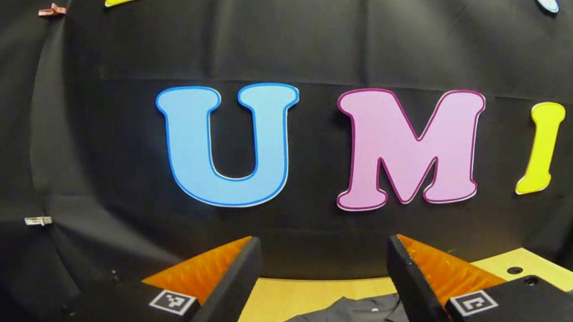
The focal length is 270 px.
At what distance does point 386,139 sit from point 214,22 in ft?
1.600

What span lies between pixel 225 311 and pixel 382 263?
681mm

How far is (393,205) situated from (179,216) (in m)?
0.532

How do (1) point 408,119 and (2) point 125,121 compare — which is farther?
(2) point 125,121

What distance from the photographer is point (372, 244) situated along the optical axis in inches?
24.48

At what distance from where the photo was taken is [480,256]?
0.614 metres

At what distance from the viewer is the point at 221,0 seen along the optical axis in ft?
1.630

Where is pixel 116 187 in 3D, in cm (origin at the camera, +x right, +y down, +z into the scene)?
(-48.5, 10.4, 64.0)

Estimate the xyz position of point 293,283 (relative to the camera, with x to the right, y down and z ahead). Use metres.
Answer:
(0.008, 0.421, 0.721)

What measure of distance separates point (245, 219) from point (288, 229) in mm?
106

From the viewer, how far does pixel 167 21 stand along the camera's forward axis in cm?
51.7

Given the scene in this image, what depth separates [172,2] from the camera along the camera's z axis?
505 mm

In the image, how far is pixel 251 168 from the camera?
0.577m

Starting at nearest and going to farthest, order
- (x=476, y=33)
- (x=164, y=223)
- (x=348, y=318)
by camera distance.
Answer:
(x=476, y=33) → (x=348, y=318) → (x=164, y=223)

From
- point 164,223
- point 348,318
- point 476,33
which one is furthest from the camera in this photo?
point 164,223

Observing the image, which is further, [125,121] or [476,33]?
[125,121]

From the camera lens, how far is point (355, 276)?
0.688m

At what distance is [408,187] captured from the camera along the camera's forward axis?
0.547 metres

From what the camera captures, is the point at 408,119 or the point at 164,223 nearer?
the point at 408,119

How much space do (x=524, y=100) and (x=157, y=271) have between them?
1.191m

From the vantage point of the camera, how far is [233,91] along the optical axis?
54.0cm

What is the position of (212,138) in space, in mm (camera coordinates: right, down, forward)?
(-163, -52, 568)

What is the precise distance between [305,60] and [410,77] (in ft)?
0.751
